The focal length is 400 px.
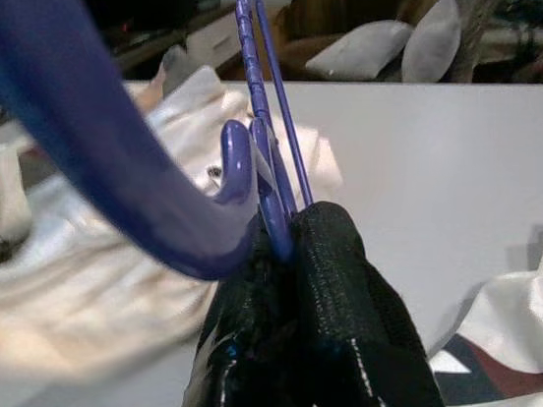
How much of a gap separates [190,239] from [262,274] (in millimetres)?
15

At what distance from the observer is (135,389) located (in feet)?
0.769

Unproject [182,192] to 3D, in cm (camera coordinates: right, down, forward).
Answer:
(-1.4, -0.2, 6.2)

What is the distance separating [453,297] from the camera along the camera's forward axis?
0.315 m

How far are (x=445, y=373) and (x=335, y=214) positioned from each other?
0.694ft

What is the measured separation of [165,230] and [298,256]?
26 mm

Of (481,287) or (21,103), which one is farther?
(481,287)

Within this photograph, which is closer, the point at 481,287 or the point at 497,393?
the point at 497,393

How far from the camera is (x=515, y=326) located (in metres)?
0.280

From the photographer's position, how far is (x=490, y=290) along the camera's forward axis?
29.6 cm

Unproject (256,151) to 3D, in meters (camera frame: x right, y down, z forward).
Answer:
(-0.003, -0.011, 0.087)

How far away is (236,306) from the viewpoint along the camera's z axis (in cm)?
6.4

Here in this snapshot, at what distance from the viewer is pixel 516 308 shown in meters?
0.291

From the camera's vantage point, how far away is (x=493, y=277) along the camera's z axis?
1.087 ft

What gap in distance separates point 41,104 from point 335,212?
0.054 meters

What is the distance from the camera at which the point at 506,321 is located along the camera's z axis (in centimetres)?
28.3

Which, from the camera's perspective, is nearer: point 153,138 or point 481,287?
point 153,138

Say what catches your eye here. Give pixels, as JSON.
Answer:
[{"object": "blue plastic hanger", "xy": [109, 163]}]
